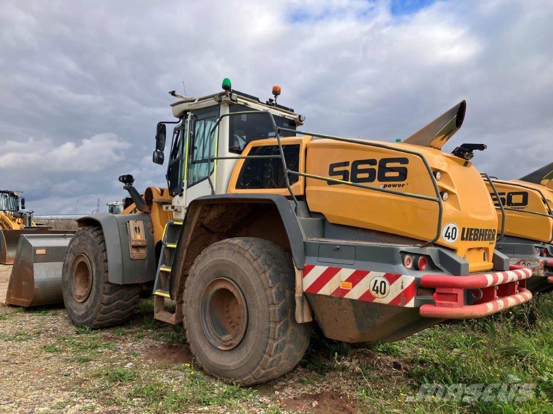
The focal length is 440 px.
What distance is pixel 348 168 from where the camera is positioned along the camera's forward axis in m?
3.56

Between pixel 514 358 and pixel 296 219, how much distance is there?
2153 millimetres

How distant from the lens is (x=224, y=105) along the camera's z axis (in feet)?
15.6

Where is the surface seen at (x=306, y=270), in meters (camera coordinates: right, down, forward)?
(0.22, 0.46, 3.21)

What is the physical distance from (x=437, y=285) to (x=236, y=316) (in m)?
1.72

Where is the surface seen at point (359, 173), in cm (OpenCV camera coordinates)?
(65, -26, 349)

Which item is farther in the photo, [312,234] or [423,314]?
[312,234]

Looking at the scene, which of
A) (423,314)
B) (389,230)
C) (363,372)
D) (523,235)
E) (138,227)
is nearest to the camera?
(423,314)

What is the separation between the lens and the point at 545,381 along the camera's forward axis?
3.14m

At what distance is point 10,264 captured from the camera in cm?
1231

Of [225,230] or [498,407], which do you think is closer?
[498,407]

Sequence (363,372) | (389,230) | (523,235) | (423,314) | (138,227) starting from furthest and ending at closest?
1. (523,235)
2. (138,227)
3. (363,372)
4. (389,230)
5. (423,314)

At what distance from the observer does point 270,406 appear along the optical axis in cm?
318

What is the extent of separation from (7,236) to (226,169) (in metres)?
10.2

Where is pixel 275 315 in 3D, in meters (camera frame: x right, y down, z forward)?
(-0.01, 0.80, 3.26)

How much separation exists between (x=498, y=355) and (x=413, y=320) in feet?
4.40

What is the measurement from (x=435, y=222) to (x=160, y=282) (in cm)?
277

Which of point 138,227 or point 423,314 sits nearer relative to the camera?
point 423,314

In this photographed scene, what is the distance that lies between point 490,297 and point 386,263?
872mm

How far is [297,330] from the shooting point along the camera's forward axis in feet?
11.0

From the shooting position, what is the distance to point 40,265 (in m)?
6.29

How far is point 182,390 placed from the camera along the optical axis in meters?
3.41

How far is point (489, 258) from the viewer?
12.0ft
